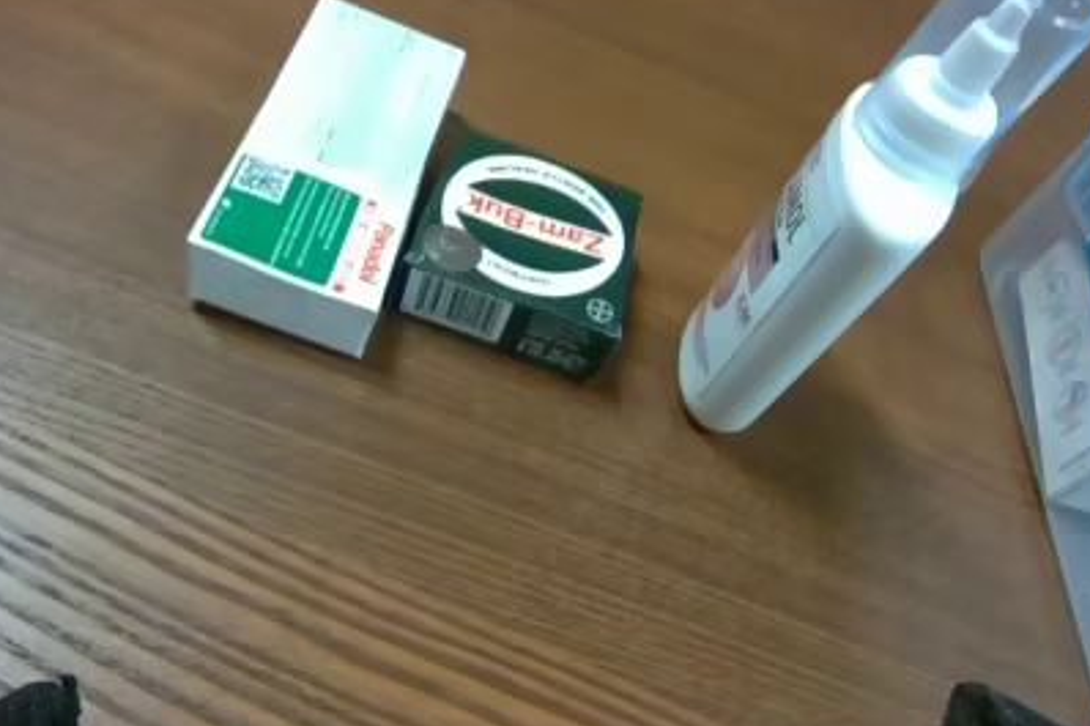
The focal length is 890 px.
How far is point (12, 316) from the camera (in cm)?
22.6
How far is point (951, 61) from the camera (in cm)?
18.8
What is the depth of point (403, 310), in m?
0.263
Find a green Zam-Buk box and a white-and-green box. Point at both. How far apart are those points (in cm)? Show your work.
Green Zam-Buk box: pixel (521, 258), depth: about 25.5 cm
White-and-green box: pixel (302, 226), depth: about 23.5 cm
Offset in the image plane: about 5.8 cm
Depth offset = 25.5 - 23.5 = 2.0 cm
Distance = sqrt(offset in the image plane^2 + depth offset^2) = sqrt(5.8^2 + 2.0^2) = 6.1 cm
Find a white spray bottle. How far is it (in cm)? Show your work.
Location: (869, 198)
Opposite edges: (820, 143), (935, 236)
Size in pixels = sqrt((935 - 820)^2 + (236 - 143)^2) = 148 px
True size: about 3.4 cm
Distance = focal length * true size / size in pixels = 890 * 3.4 / 148 = 20.4 cm
